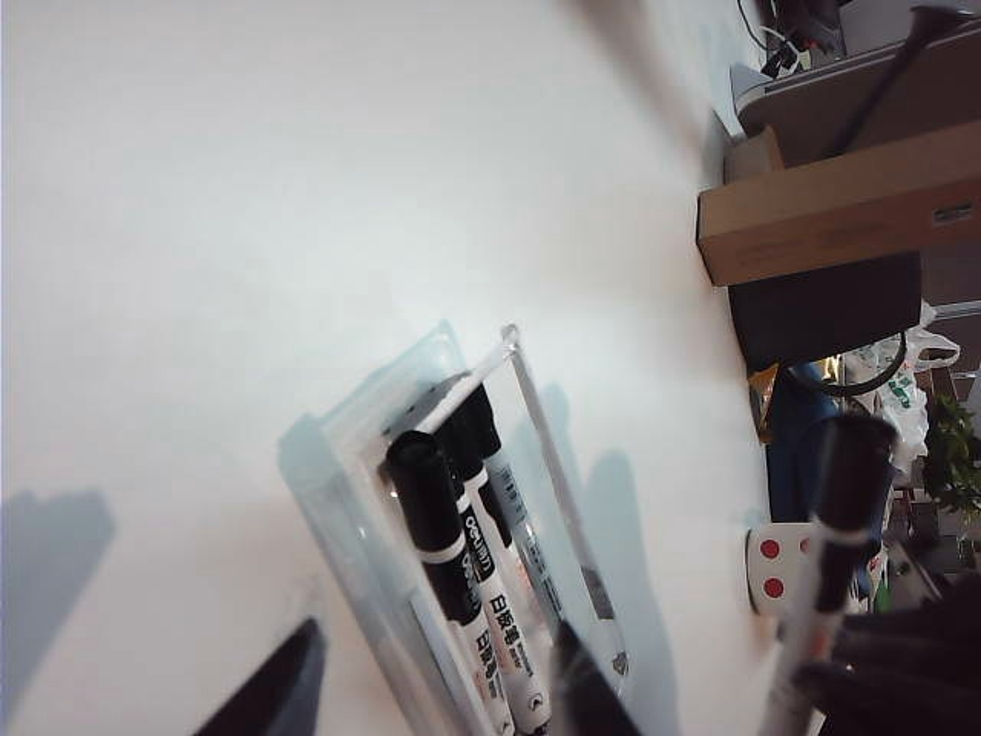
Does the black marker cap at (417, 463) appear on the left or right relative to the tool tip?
Left.
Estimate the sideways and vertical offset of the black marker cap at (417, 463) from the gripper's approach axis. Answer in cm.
Left: 1.4 cm; down: 2.9 cm.
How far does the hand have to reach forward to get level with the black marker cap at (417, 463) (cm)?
8.0 cm.
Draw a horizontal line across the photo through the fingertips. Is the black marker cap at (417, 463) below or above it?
Above.
